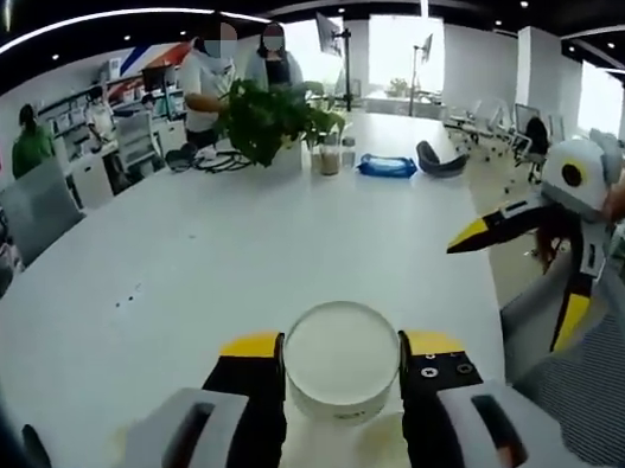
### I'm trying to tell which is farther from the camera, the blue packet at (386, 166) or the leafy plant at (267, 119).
blue packet

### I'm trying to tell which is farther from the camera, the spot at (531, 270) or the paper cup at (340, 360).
spot at (531, 270)

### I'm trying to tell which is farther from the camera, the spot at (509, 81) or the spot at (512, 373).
spot at (509, 81)

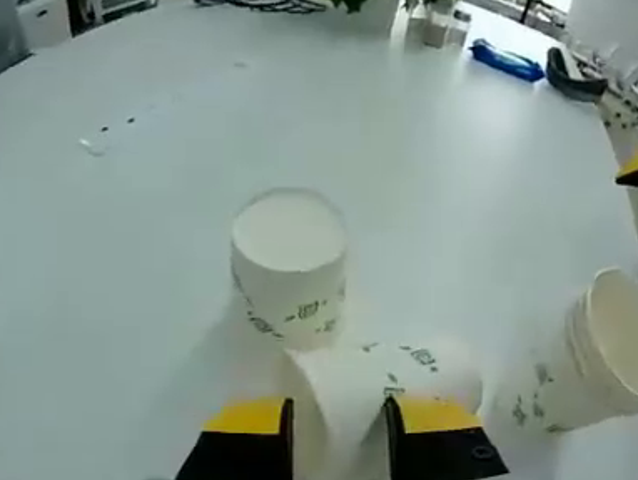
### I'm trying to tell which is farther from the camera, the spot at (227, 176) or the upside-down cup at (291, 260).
spot at (227, 176)

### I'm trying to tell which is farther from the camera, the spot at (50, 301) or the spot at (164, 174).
spot at (164, 174)

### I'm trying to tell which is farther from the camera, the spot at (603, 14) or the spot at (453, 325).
spot at (603, 14)

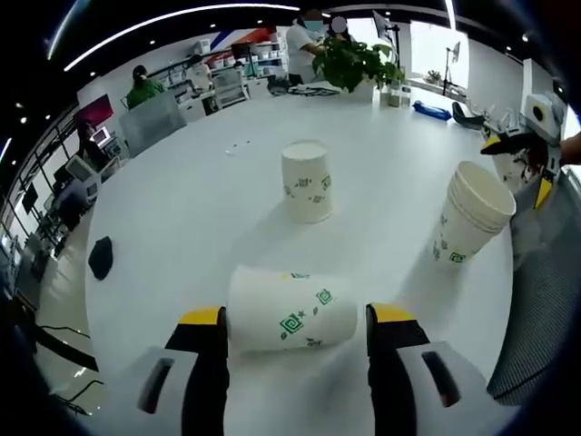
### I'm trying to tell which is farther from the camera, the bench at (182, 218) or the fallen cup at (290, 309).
bench

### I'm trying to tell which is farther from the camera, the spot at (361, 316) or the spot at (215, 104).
spot at (215, 104)

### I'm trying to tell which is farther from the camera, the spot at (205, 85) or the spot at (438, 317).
spot at (205, 85)

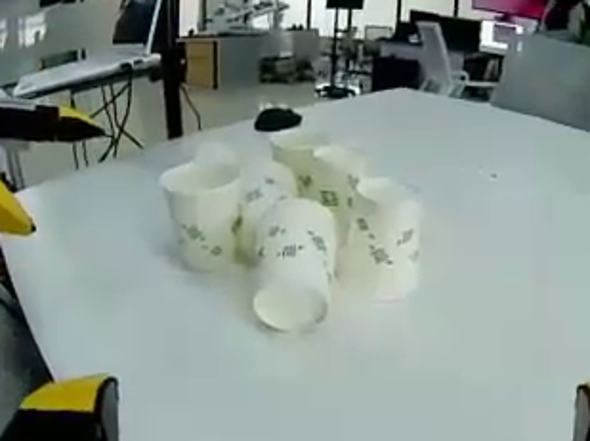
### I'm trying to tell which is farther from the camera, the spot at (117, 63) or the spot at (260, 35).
spot at (260, 35)

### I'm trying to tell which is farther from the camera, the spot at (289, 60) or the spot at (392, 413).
spot at (289, 60)

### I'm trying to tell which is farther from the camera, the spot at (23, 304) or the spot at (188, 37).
spot at (188, 37)

